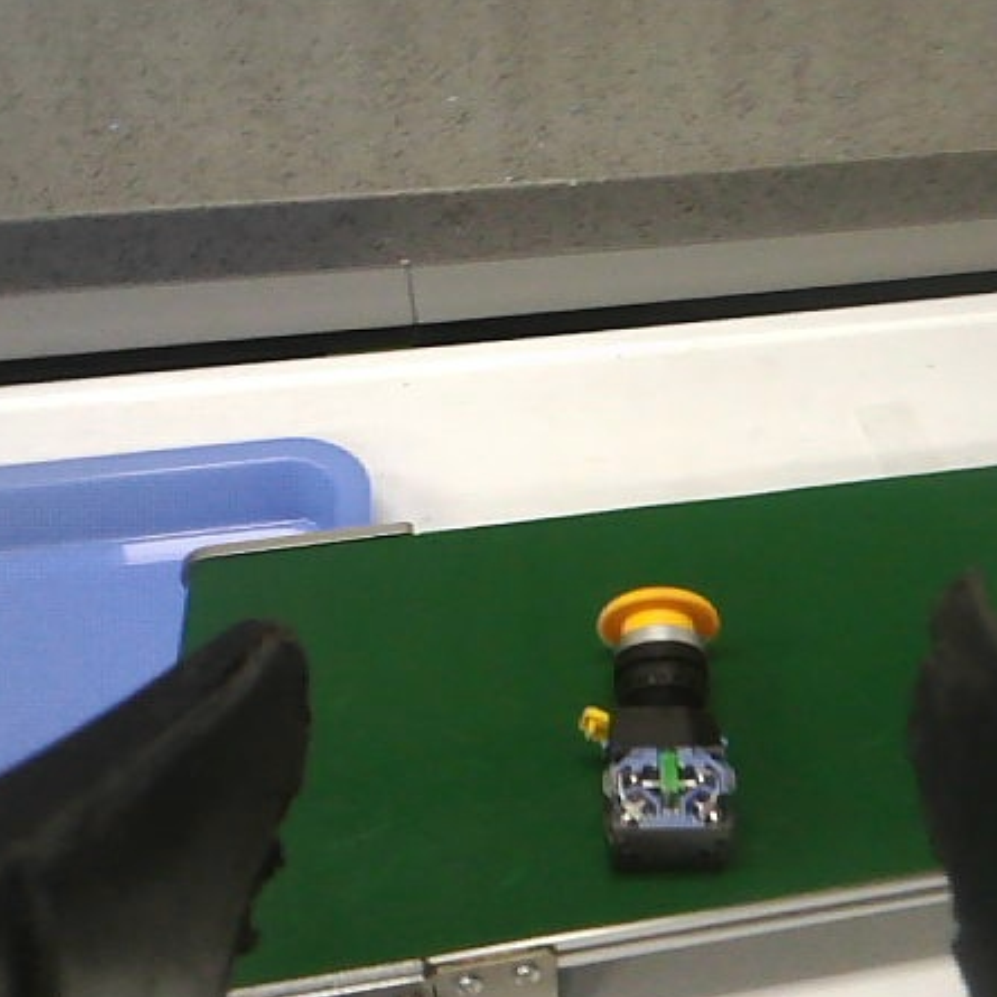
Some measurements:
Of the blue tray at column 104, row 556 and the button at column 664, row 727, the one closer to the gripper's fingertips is the button.
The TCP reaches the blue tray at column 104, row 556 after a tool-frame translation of 21.0 cm to the left, 13.3 cm down and 32.2 cm forward.
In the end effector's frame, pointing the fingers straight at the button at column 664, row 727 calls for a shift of 1.5 cm to the right and 11.3 cm down.
